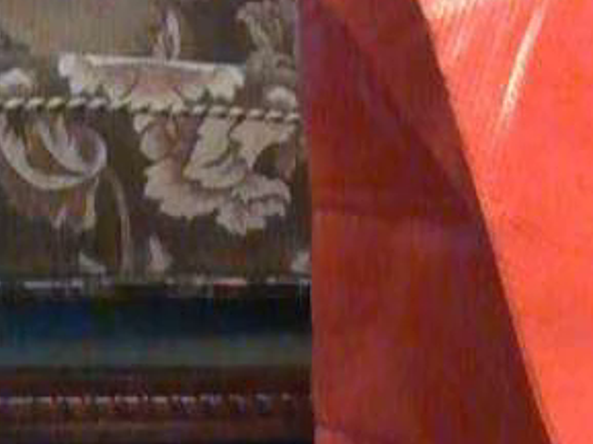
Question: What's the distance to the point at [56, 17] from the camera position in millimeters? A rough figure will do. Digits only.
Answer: 1616

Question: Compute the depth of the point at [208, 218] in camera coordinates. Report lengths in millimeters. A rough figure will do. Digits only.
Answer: 855

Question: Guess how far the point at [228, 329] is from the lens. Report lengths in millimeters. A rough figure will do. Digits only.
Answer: 970

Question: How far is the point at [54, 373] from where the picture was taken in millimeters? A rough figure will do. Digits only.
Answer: 940

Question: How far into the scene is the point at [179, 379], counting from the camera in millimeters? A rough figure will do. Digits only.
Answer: 968

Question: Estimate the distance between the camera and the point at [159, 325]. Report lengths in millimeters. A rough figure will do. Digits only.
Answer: 952

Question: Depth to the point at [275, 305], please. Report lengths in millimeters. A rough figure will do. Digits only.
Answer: 970

